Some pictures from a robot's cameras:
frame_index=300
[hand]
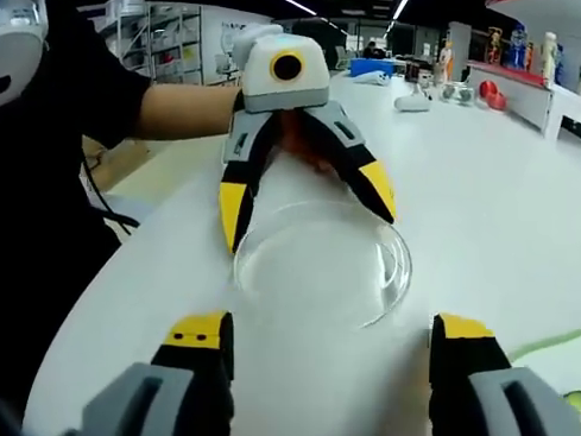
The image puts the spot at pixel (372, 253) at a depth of 17 cm.
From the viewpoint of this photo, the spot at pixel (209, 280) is 16 cm away.
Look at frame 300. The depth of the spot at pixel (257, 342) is 12 cm.
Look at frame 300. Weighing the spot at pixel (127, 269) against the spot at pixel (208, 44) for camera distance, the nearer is the spot at pixel (127, 269).
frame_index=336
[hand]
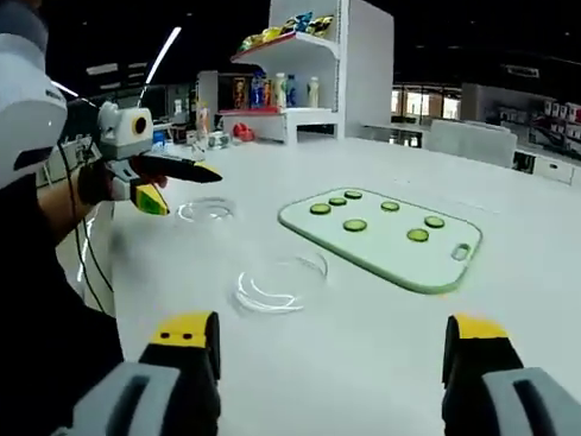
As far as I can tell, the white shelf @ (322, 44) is 102 cm from the camera.
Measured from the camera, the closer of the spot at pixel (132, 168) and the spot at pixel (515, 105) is the spot at pixel (132, 168).
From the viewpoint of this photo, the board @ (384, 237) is 32 cm away.
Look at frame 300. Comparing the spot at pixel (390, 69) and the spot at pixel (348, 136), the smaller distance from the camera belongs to the spot at pixel (348, 136).
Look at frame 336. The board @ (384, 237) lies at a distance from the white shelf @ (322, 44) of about 113 cm.
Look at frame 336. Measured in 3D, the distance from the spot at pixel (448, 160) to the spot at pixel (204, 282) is 91 cm.
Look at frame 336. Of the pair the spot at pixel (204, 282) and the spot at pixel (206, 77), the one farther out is the spot at pixel (206, 77).
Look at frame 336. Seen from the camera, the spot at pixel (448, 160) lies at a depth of 79 cm.
